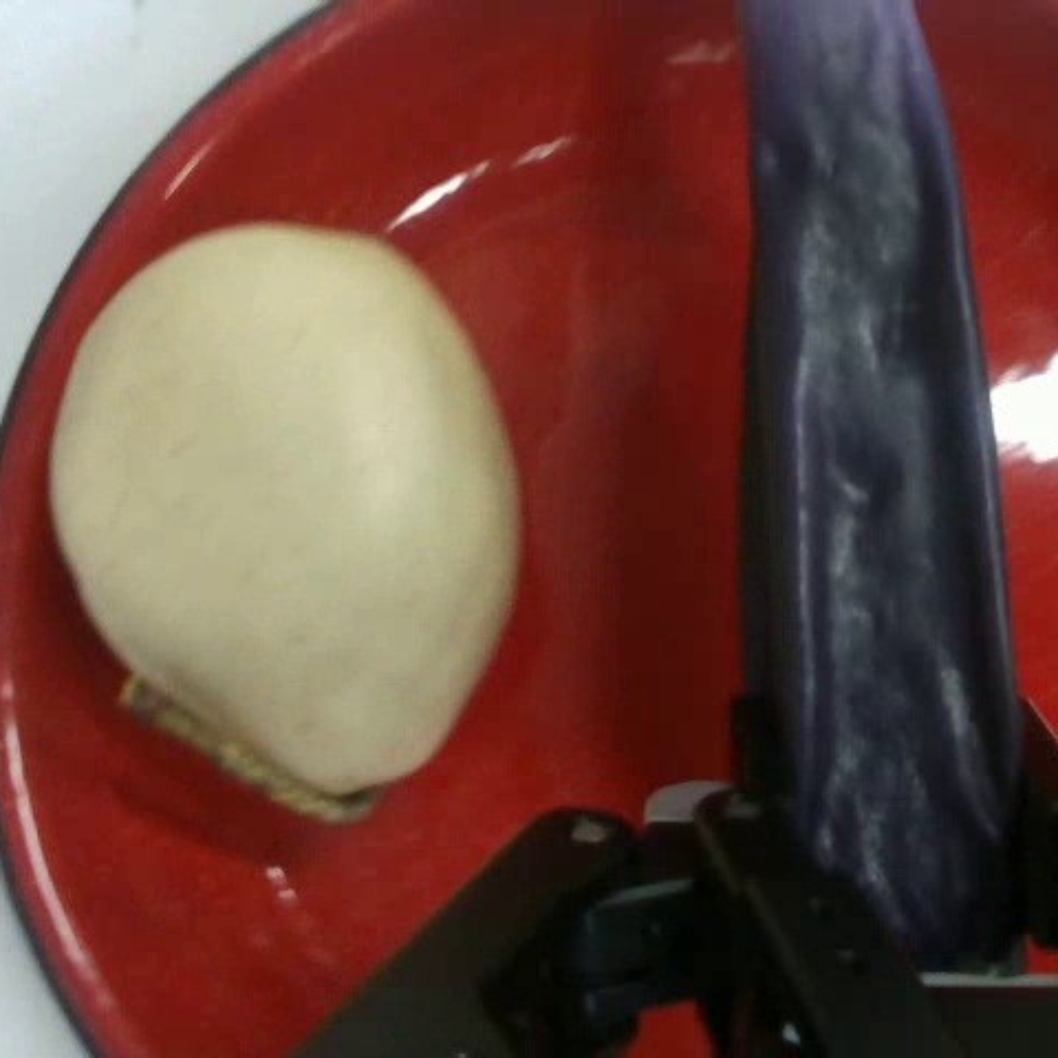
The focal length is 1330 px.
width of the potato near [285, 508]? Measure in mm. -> Around 68mm, I'd say.
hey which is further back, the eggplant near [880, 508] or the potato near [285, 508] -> I think the potato.
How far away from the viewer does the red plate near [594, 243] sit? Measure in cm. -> I'd say 25.4cm.
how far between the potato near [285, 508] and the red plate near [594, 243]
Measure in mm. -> Straight line: 92mm.
